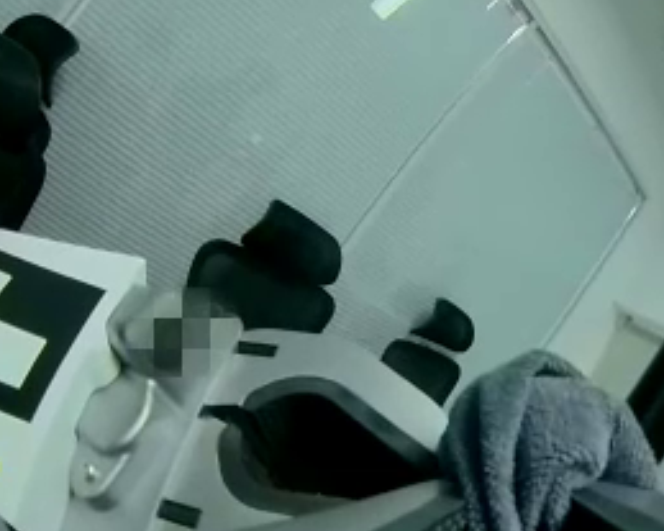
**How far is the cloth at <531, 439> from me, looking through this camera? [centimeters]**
Maybe 7.9 cm.

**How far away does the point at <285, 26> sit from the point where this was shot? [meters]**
Roughly 1.166 m.

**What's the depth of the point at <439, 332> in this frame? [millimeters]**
I'd say 1475 mm.

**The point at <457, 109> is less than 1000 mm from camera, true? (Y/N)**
N

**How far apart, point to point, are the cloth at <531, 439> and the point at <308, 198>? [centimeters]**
Close to 127.9 cm.

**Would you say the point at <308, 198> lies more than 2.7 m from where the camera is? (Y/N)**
N

